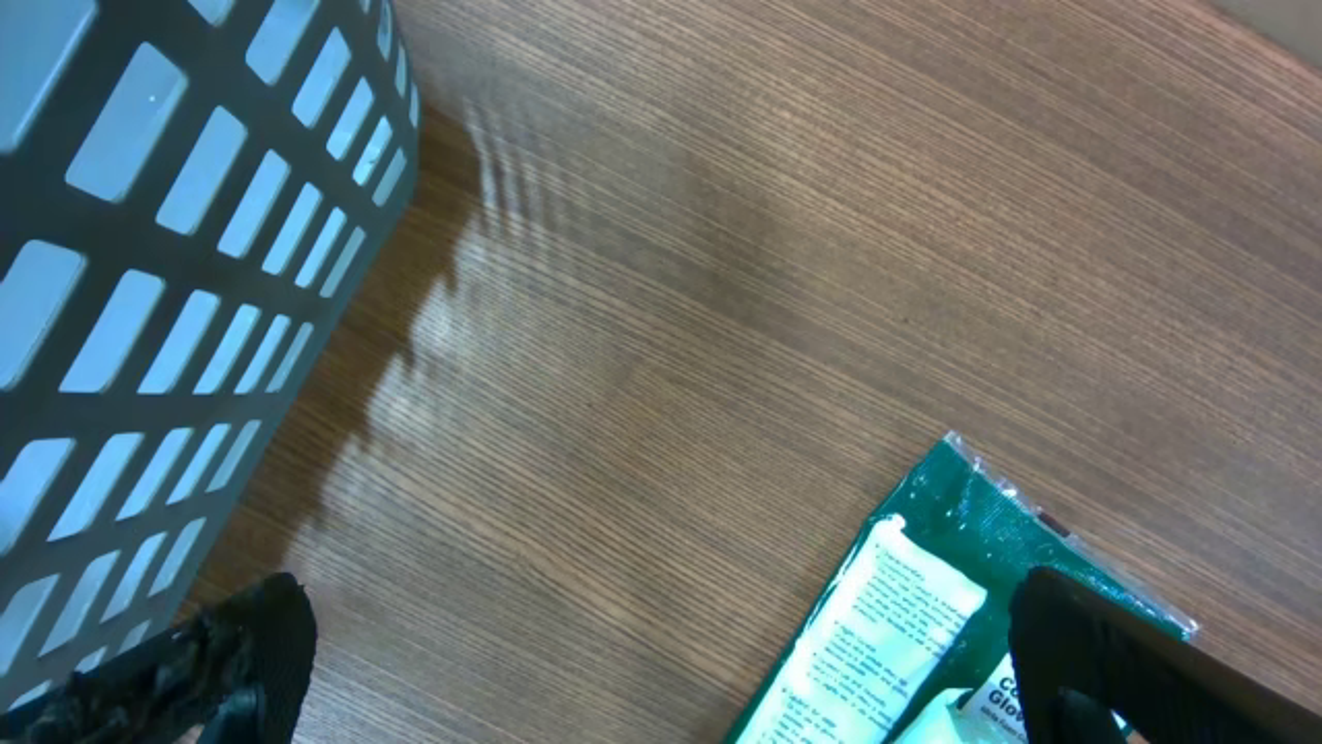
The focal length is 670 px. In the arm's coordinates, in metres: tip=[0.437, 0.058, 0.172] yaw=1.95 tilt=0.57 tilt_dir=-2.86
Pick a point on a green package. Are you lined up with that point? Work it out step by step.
Green package: at (897, 643)
Going straight down, the gripper lands at: (631, 505)
Gap right in the image ≈ 0.106 m
Gap up in the image ≈ -0.053 m
Image right, in the arm's axes = (cos(yaw), sin(yaw)) = (cos(1.95), sin(1.95)) = (-0.370, 0.929)
Image up, in the arm's axes = (-sin(yaw), cos(yaw)) = (-0.929, -0.370)
Move = gap right * image right + gap up * image up = 0.106 * (-0.370, 0.929) + (-0.053) * (-0.929, -0.370) = (0.010, 0.118) m
Goal = tip + move = (0.437, 0.058) + (0.010, 0.118) = (0.447, 0.176) m
Length of the move = sqrt(0.010^2 + 0.118^2) = 0.118 m
Lined up (within 0.02 m)? 0.118 >= 0.02, so no
